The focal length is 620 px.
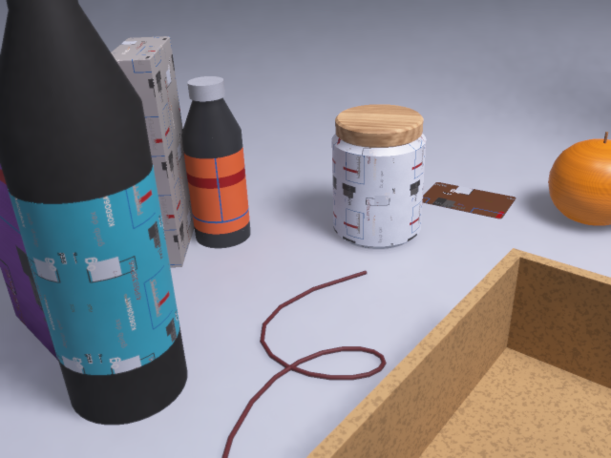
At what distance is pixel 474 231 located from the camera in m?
0.570

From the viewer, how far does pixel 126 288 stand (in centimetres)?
33.6

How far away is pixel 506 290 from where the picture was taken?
0.383 metres

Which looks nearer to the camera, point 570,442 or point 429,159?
point 570,442

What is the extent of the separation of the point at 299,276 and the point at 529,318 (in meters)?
0.190

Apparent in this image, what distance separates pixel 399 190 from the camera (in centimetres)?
51.7

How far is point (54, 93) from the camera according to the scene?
28.5cm

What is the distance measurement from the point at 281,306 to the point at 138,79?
0.658ft

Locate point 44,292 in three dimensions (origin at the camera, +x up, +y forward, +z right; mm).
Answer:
(-35, 338, -143)

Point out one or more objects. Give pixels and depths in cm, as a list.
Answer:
- card (469,199): 62.6 cm
- jar (378,175): 50.8 cm
- bottle (215,167): 52.2 cm

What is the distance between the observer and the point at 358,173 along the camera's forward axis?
0.513 meters

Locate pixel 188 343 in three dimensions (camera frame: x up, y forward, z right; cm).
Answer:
(-8.2, 44.1, -8.4)

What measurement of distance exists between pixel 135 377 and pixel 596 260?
0.383 metres

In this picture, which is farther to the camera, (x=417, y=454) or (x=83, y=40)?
(x=417, y=454)

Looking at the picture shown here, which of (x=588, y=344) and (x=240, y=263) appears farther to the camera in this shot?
(x=240, y=263)

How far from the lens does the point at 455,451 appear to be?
0.343 meters

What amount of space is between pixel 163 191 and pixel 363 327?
0.194 meters

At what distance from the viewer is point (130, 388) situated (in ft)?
1.194
